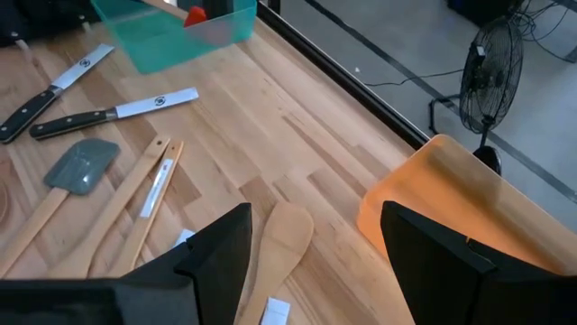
From the camera, how far is the spot at pixel 345,171? Use m.
Answer: The camera's distance to the spot at pixel 345,171 comes out to 0.451 meters.
Where along the depth axis is the pale wooden spoon at 280,236, counting from the camera? Use m.
Answer: The pale wooden spoon at 280,236 has a depth from the camera of 0.382 meters.
Is the spot at pixel 484,32 further away from the camera than the spot at pixel 61,111?
Answer: yep
Okay, how far behind the spot at pixel 296,284 does the spot at pixel 29,77 sit? Use m.
Answer: Relative to the camera, the spot at pixel 29,77 is deeper than the spot at pixel 296,284 by 0.126 meters.
What's the depth to the spot at pixel 312,147? Use m.
Answer: The z-distance from the camera to the spot at pixel 312,147 is 0.468 meters.
How far do you reckon the spot at pixel 312,147 is from the pale wooden spoon at 280,236? Use m.
Answer: The direct distance between the spot at pixel 312,147 and the pale wooden spoon at 280,236 works out to 0.155 meters.
